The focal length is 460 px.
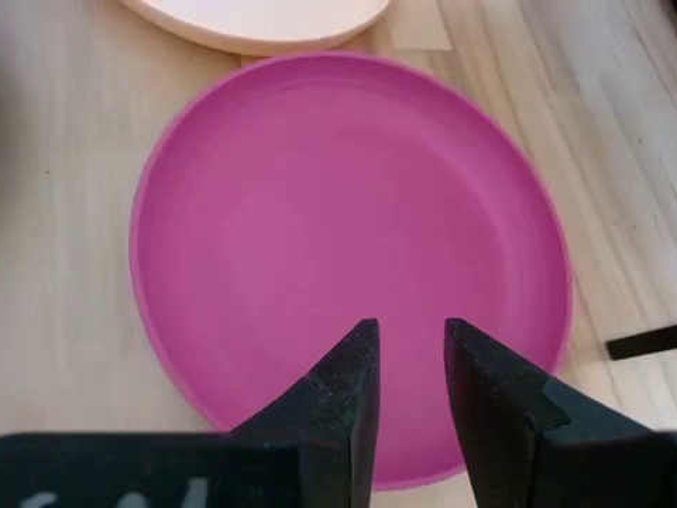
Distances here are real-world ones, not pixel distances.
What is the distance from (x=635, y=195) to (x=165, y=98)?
28.8 cm

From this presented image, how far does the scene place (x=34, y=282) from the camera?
7.16 inches

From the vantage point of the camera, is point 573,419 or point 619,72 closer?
point 573,419

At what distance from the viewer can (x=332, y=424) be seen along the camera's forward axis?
60 millimetres

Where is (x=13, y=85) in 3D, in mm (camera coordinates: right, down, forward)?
(-138, -72, 206)

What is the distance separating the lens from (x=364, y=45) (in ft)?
0.878

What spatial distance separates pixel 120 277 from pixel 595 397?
0.235 metres

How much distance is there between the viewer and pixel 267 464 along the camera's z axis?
1.42 inches

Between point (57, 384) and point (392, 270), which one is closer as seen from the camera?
point (57, 384)

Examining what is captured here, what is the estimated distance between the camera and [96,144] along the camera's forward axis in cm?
20.6

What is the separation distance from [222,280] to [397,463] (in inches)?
3.94

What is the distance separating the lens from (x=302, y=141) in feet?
0.741

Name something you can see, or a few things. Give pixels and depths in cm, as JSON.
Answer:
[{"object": "magenta plate", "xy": [349, 242], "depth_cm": 21.7}]

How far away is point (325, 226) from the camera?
0.216 m

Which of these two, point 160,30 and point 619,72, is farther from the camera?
point 619,72

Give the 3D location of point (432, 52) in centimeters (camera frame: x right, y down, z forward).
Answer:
(5.9, -12.5, 28.1)

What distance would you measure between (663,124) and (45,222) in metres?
0.392

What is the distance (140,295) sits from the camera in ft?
0.537
